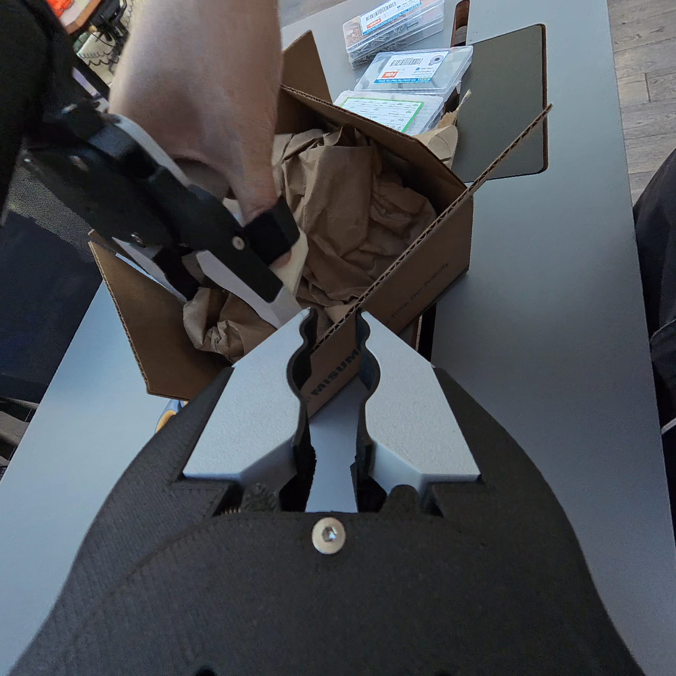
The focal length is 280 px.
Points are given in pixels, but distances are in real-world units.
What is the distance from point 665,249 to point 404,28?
0.484 metres

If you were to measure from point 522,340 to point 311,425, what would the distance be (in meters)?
0.213

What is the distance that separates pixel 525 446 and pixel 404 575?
0.230 meters

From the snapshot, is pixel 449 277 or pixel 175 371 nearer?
pixel 175 371

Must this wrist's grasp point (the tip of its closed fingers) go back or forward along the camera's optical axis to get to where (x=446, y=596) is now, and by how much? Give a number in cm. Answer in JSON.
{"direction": "back", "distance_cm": 10.9}

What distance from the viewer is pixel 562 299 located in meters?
0.251

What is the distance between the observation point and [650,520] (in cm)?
18.6

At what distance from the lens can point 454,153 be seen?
321mm

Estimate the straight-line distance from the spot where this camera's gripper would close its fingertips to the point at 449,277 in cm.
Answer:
15.8

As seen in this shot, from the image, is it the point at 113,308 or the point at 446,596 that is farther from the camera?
the point at 113,308

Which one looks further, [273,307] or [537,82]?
[537,82]

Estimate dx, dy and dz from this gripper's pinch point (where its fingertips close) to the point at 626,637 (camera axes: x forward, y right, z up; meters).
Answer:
(0.020, 0.176, -0.197)

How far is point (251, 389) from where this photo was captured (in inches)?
3.41

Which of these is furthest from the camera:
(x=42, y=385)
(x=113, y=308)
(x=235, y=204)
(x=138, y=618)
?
(x=42, y=385)

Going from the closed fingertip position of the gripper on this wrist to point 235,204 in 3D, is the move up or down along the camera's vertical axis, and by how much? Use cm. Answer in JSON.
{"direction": "up", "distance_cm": 6.1}

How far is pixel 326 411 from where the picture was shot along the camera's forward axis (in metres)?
0.290

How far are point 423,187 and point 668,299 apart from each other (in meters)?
0.197

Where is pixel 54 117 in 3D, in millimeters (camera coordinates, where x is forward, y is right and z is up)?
(90, -90, 70)

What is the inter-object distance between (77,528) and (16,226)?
551 millimetres

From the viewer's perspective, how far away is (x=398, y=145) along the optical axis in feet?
0.604

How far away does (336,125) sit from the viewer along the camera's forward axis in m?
0.229

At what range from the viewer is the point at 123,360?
16.80 inches

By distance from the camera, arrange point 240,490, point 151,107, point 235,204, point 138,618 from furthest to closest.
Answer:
point 235,204 > point 151,107 > point 240,490 > point 138,618

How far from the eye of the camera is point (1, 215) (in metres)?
0.090

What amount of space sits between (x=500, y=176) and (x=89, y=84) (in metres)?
3.342

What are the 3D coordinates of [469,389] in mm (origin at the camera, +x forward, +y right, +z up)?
(251, 117, -46)

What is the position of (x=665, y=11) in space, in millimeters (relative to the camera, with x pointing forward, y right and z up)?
(1176, 1357, 1353)
